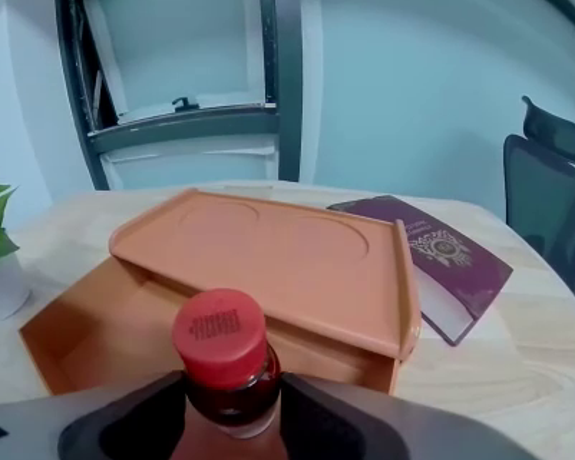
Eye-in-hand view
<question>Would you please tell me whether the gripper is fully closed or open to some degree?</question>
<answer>Partly open, fingers apart</answer>
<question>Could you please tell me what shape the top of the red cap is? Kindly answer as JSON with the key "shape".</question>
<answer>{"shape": "round"}</answer>
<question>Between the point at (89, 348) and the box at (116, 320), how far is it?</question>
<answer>3.9 cm</answer>
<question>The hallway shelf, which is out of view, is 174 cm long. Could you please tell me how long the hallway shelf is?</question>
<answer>174 cm</answer>
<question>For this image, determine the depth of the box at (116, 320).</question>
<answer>15.4 cm</answer>
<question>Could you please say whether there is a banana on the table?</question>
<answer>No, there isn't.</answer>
